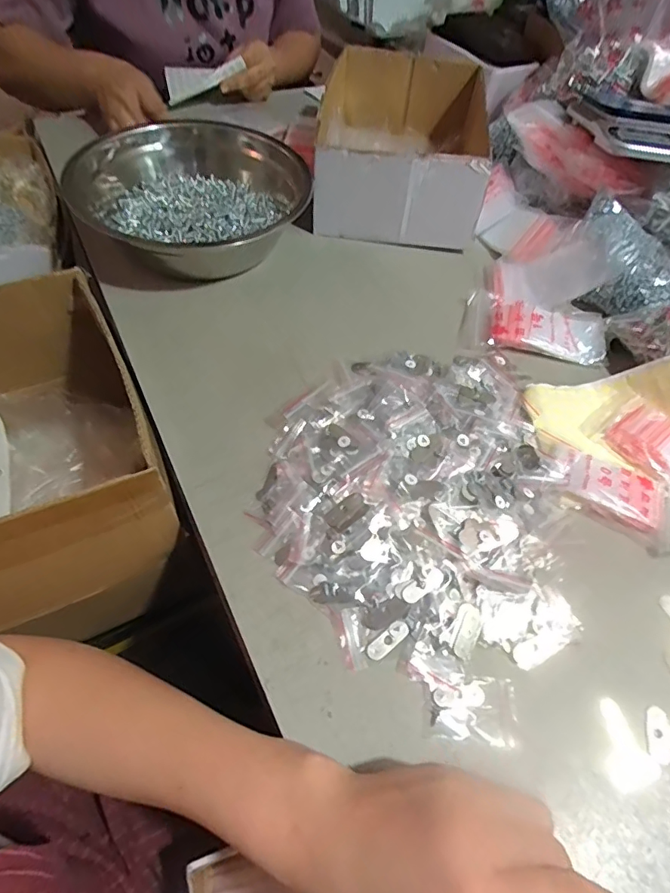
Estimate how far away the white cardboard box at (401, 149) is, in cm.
64.5
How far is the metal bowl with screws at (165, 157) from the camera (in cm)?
55.6
